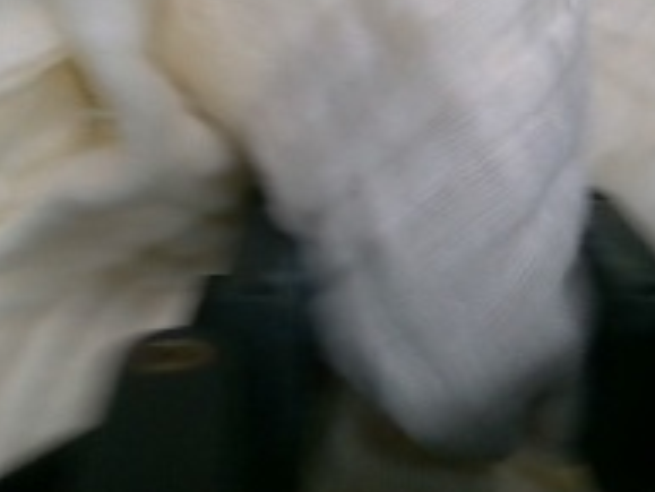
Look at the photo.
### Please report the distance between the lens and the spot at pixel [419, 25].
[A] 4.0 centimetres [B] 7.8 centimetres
B

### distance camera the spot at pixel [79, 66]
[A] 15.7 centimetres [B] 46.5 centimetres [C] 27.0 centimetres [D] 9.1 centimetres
D

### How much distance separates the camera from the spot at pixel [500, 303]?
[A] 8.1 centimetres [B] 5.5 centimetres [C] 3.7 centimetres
A

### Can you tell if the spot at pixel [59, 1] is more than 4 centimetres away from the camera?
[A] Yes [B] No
A

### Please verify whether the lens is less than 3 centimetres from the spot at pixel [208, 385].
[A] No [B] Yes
A

